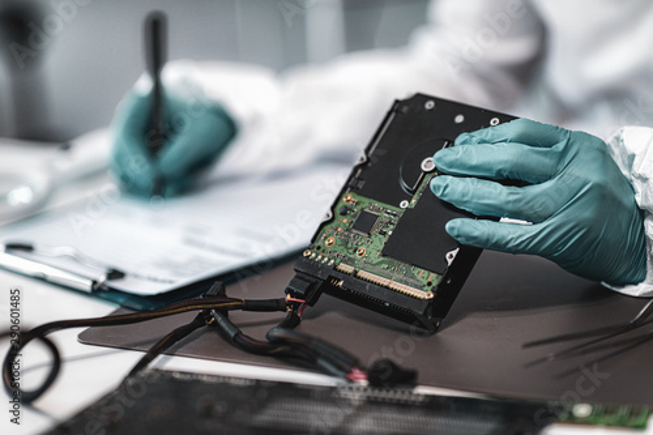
So how long's the black pen @ 157,86? Tell me briefly. -> Along its longest axis, the black pen @ 157,86 measures 0.16 meters.
Please estimate how far the cable connector @ 389,374 lies from the dark electronic device @ 396,220. Answer in a sentence. -> The vector from the cable connector @ 389,374 to the dark electronic device @ 396,220 has a length of 0.11 meters.
How far from the teal latex glove @ 549,200 is the black pen @ 157,86? Answer in a sentence. -> The teal latex glove @ 549,200 lies at a distance from the black pen @ 157,86 of about 0.39 meters.
